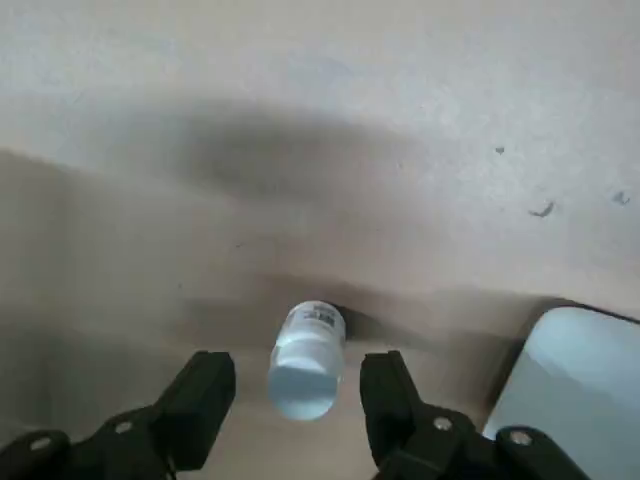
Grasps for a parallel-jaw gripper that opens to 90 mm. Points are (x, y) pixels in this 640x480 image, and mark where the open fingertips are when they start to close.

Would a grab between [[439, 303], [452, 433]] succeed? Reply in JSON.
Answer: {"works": false, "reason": "misses"}

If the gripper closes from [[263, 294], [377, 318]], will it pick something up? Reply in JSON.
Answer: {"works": false, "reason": "slips"}

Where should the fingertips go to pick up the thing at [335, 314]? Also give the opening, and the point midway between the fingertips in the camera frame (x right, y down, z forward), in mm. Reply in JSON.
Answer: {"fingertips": [[255, 336], [365, 362]], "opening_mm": 53, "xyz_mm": [-6, 50, 182]}

